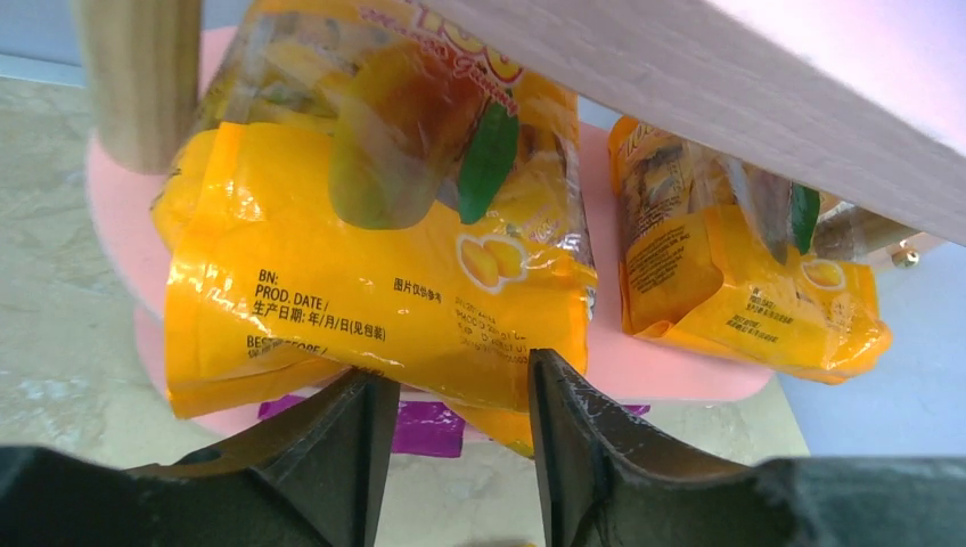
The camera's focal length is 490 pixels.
How far away from the fingertips is the pink board at (645, 373), in cm? No need to be exact. Just the number.
Answer: 14
Looking at the image, is the packet at (729, 301) situated on the gripper's left or right?
Answer: right
Determine if the end effector, advanced 9cm along its pointing direction, would still be short of the packet at (729, 301). Answer yes or no.
Answer: No
